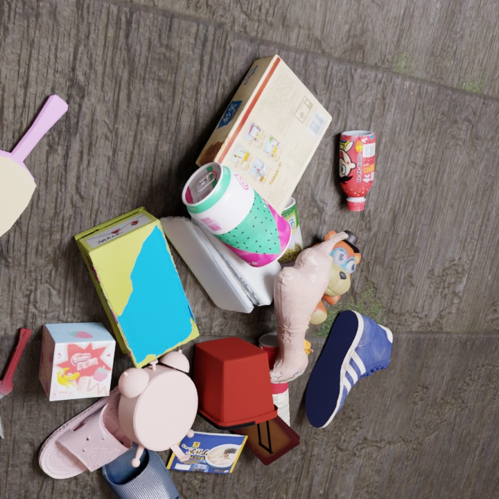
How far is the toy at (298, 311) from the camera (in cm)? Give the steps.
Edge pixels: (316, 244), (271, 383)
Physical size ≈ 24.6 cm
Apparent size = sqrt((316 - 271)^2 + (383 - 244)^2) = 146 px
Focal length ≈ 640 px
Depth = focal length * physical size / apparent size = 640 * 24.6 / 146 = 107.8 cm
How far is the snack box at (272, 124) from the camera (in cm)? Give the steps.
Edge pixels: (274, 55), (281, 212)
Physical size ≈ 24.5 cm
Apparent size = sqrt((281 - 274)^2 + (212 - 55)^2) = 157 px
Depth = focal length * physical size / apparent size = 640 * 24.5 / 157 = 99.9 cm
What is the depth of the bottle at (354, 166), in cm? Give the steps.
Edge pixels: (356, 130), (356, 211)
Physical size ≈ 14.3 cm
Apparent size = 211 - 130 = 81 px
Depth = focal length * physical size / apparent size = 640 * 14.3 / 81 = 113.0 cm
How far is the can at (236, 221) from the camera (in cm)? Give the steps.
Edge pixels: (190, 176), (284, 252)
Physical size ≈ 17.5 cm
Apparent size = sqrt((284 - 190)^2 + (252 - 176)^2) = 121 px
Depth = focal length * physical size / apparent size = 640 * 17.5 / 121 = 92.6 cm
